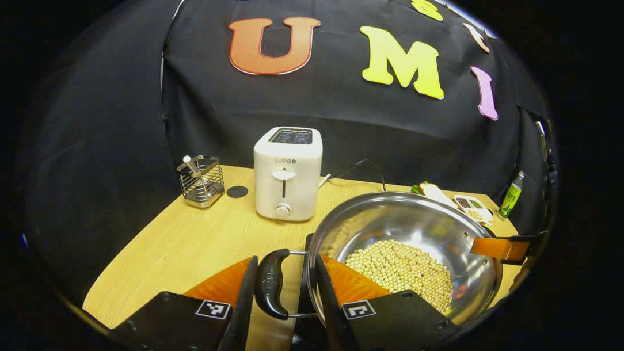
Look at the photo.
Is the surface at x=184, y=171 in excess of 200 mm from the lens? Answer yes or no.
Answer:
yes
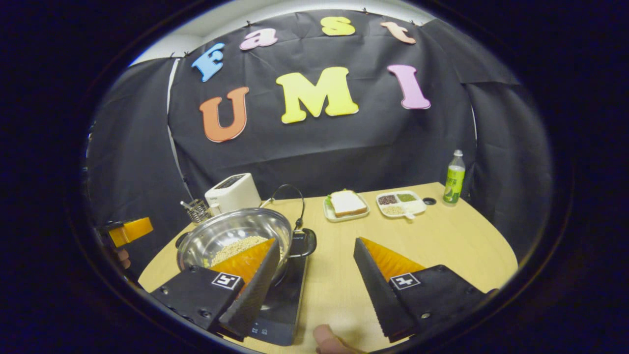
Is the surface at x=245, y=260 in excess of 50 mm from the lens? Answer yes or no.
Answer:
yes
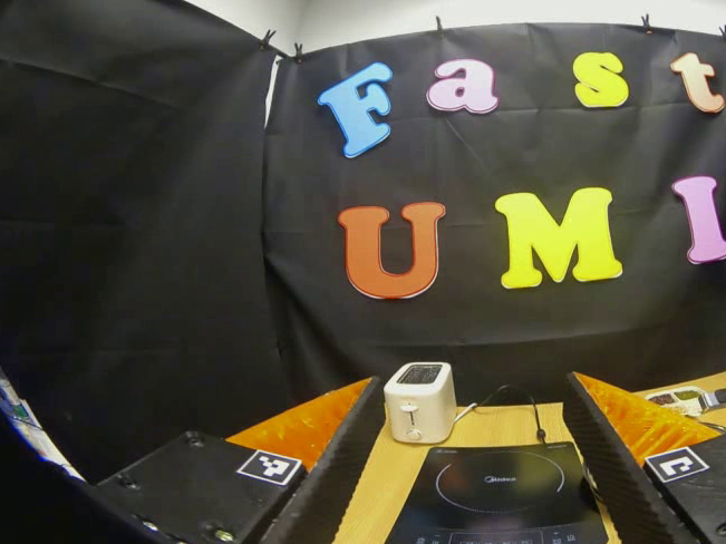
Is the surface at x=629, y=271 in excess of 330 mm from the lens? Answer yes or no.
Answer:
yes
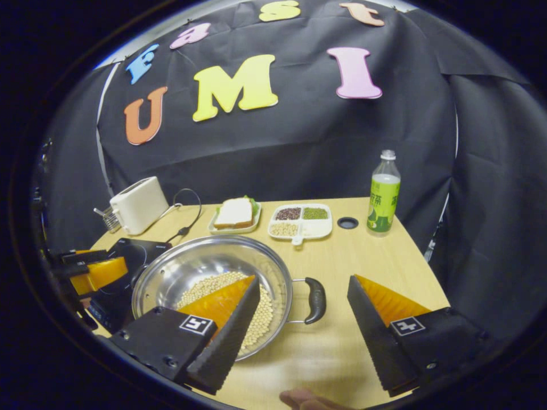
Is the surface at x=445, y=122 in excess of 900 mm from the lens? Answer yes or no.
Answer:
no
